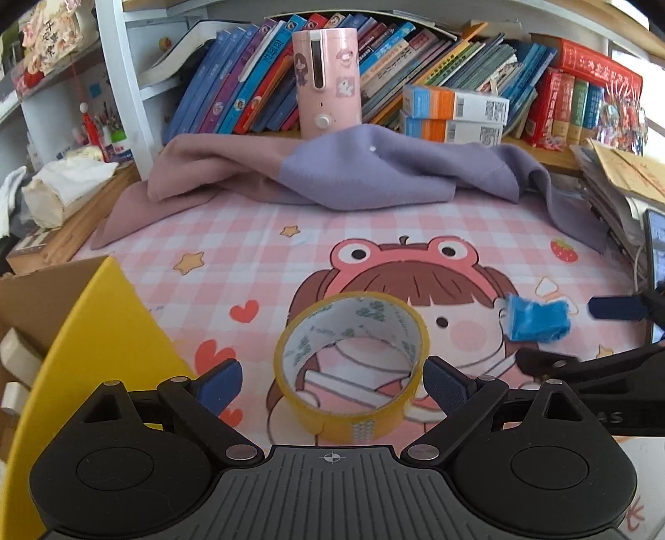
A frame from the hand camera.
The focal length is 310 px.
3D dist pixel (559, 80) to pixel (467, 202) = 30.6 cm
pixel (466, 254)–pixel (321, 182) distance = 16.0 cm
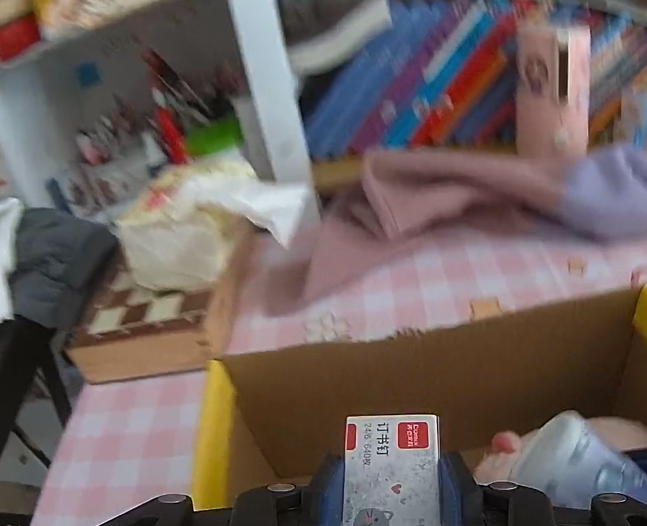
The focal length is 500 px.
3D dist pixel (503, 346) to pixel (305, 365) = 10.4 cm
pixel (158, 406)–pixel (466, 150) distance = 45.5 cm
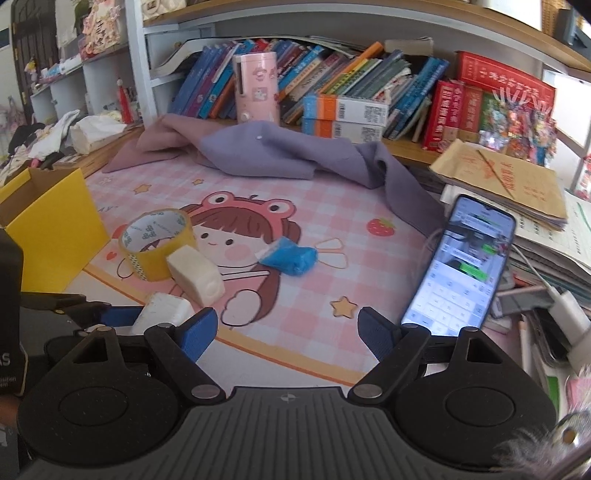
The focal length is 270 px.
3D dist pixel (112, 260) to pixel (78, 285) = 5.9 cm
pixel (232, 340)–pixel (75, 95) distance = 141.8 cm
